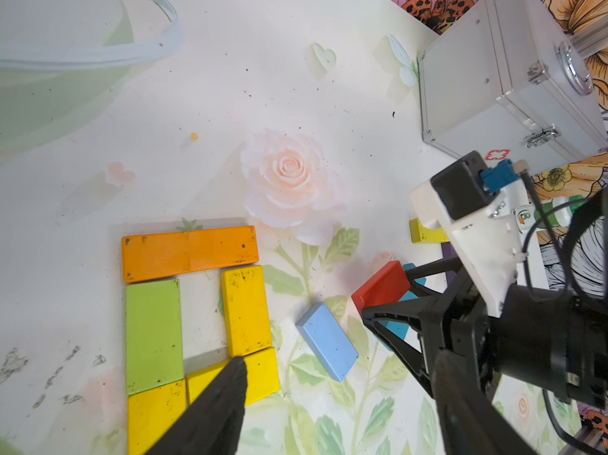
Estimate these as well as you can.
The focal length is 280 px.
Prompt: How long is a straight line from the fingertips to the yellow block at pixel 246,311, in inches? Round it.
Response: 5 in

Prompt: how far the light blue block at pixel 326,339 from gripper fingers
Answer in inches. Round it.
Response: 6 in

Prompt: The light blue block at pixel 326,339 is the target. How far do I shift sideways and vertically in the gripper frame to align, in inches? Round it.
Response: left 1 in, down 4 in

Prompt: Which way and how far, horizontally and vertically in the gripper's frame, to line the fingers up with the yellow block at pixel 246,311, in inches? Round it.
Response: left 3 in, down 3 in

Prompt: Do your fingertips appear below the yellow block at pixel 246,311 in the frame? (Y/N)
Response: Y

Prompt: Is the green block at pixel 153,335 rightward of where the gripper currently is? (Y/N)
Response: N

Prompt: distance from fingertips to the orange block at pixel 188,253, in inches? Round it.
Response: 6 in

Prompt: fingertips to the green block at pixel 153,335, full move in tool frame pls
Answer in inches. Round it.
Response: left 5 in, down 2 in, forward 2 in

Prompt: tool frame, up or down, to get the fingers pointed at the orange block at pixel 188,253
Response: down

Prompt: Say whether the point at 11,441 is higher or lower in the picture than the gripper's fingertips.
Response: lower

